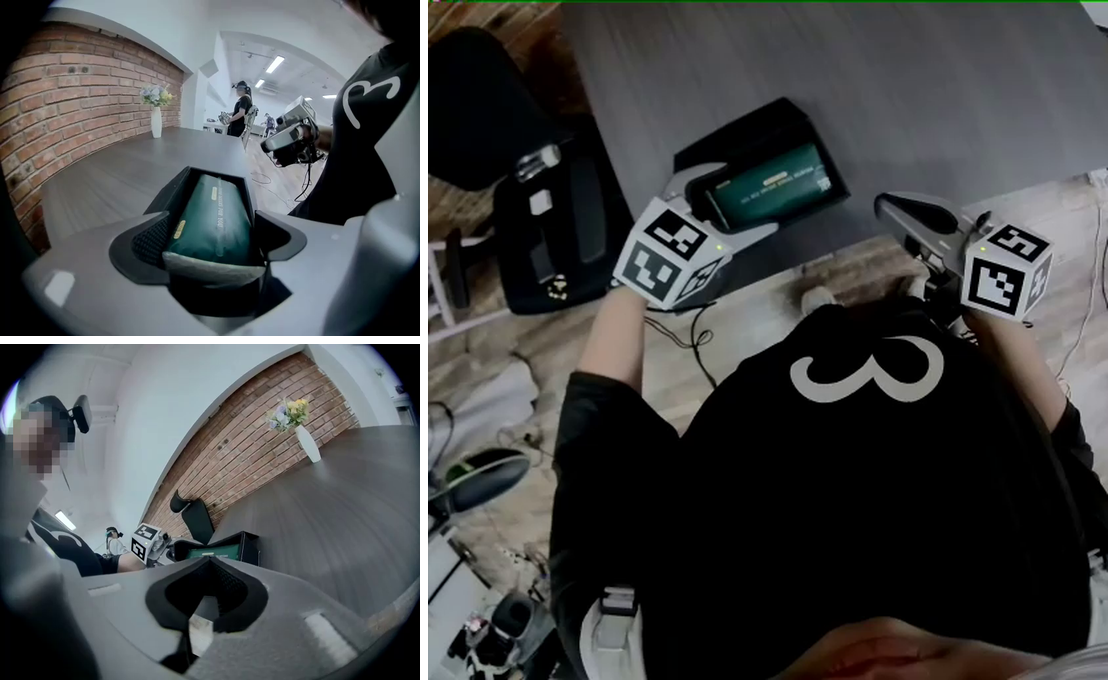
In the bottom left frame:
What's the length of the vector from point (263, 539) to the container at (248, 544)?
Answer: Around 9.8 centimeters.
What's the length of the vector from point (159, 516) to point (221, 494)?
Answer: Around 110.5 centimeters.
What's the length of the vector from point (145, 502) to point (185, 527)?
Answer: Around 65.3 centimeters.
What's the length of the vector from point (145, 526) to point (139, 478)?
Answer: Around 115.4 centimeters.
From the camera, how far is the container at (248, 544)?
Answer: Around 21.3 centimeters.
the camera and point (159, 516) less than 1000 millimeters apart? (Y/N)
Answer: N.
